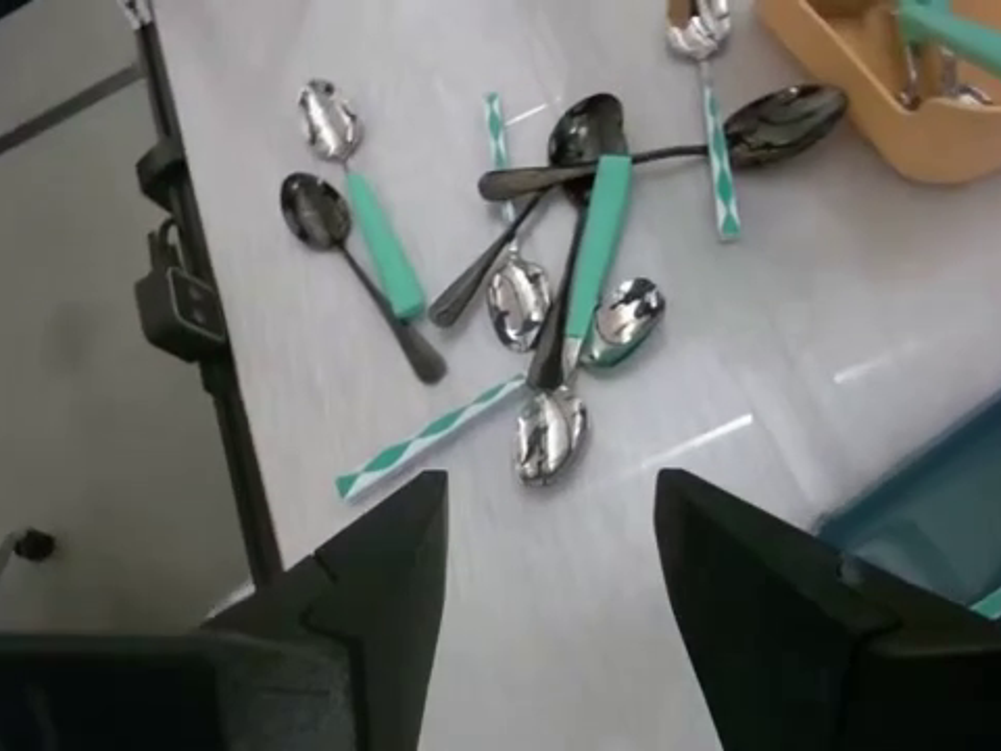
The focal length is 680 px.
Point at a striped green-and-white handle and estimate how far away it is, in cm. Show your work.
Pixel: (395, 457)
Opposite edges: (338, 493), (518, 376)
Size in the image = √((518 − 338)² + (493 − 376)²) = 215 px
Physical size ≈ 11.9 cm
Depth = focal length × physical size ÷ size in the image = 680 × 11.9 ÷ 215 = 37.6 cm
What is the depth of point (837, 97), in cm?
35.2
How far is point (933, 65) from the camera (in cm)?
35.5
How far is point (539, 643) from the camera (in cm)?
33.0
